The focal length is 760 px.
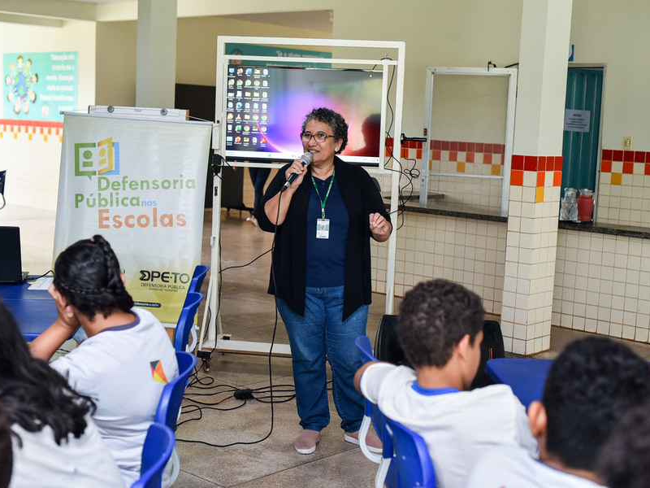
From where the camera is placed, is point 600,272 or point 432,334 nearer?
point 432,334

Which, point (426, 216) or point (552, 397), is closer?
point (552, 397)

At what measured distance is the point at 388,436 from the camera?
82.7 inches

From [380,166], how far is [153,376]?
8.16 feet

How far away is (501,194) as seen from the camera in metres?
6.83

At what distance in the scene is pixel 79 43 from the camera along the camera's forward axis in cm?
1054

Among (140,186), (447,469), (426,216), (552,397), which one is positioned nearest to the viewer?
(552,397)

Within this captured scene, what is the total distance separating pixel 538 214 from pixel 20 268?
3265 mm

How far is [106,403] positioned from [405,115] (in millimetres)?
5865

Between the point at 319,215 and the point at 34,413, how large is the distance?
2.01 metres

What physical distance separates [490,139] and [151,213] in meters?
3.87

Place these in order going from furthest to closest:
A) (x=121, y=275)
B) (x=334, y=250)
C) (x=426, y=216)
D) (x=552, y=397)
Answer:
(x=426, y=216) → (x=334, y=250) → (x=121, y=275) → (x=552, y=397)

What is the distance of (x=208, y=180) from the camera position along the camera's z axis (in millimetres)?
10849

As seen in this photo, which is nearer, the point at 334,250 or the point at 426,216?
the point at 334,250

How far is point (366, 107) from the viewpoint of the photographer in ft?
13.8

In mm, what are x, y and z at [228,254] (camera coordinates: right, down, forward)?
(-1060, 121, 8364)

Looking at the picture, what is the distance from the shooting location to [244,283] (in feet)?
23.2

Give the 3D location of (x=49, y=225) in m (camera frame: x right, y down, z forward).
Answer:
(-3.63, -0.24, 10.00)

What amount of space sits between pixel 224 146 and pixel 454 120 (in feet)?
11.3

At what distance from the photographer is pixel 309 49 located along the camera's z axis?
1216 centimetres

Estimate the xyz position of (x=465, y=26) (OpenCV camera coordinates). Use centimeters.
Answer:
(129, -199, 697)

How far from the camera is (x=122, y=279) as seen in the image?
2.07 metres

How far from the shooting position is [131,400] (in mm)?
1933
